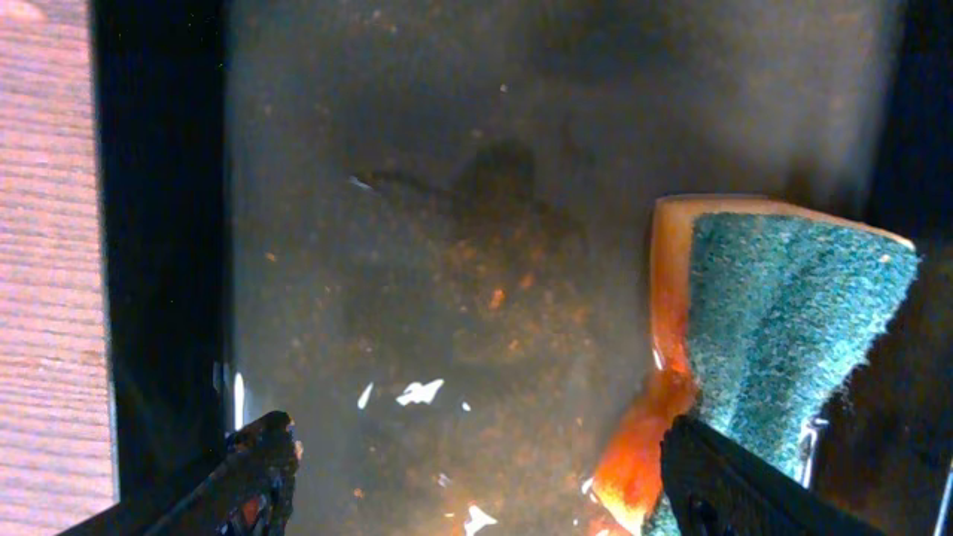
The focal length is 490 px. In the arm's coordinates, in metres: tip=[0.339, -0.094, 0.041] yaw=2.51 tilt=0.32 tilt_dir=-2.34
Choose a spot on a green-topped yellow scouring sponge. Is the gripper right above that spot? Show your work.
Green-topped yellow scouring sponge: at (782, 280)
Spot straight below the gripper: (469, 362)
Gap right in the image ~ 0.072 m
Gap up in the image ~ 0.029 m
Image right, in the arm's axes = (cos(yaw), sin(yaw)) = (cos(2.51), sin(2.51)) = (-0.807, 0.590)
Image up, in the arm's axes = (-sin(yaw), cos(yaw)) = (-0.590, -0.807)
Move = gap right * image right + gap up * image up = 0.072 * (-0.807, 0.590) + 0.029 * (-0.590, -0.807) = (-0.075, 0.019) m
Goal = tip + move = (0.339, -0.094) + (-0.075, 0.019) = (0.264, -0.075) m
Distance to move = sqrt((-0.075)**2 + 0.019**2) = 0.077 m
Lined up (within 0.02 m)? 0.077 >= 0.02, so no
